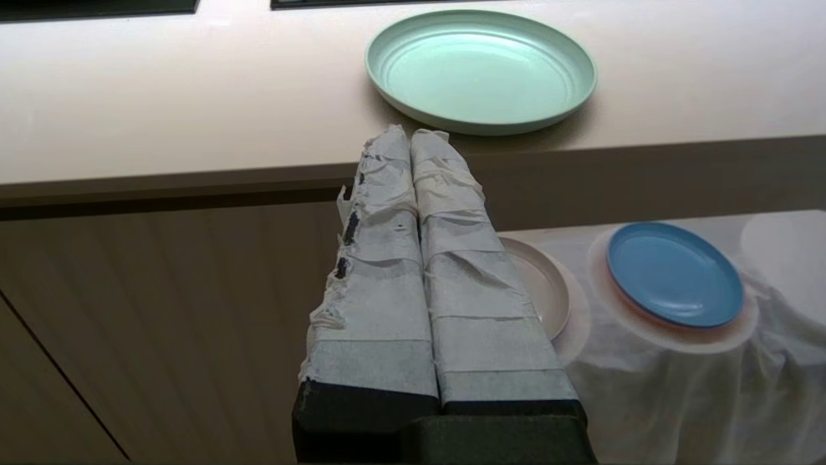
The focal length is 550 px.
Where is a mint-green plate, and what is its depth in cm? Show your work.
Pixel: (481, 70)
Edges: (364, 62), (596, 83)
Span in the image = sqrt((596 - 364)^2 + (83 - 62)^2) = 233 px
True span ≈ 19.8 cm
Distance = focal length * true span / span in the image = 550 * 19.8 / 233 = 46.7 cm
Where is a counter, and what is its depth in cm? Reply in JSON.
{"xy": [78, 115], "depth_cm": 47.3}
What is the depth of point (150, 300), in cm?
49.7
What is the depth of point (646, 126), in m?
0.451
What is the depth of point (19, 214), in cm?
42.6
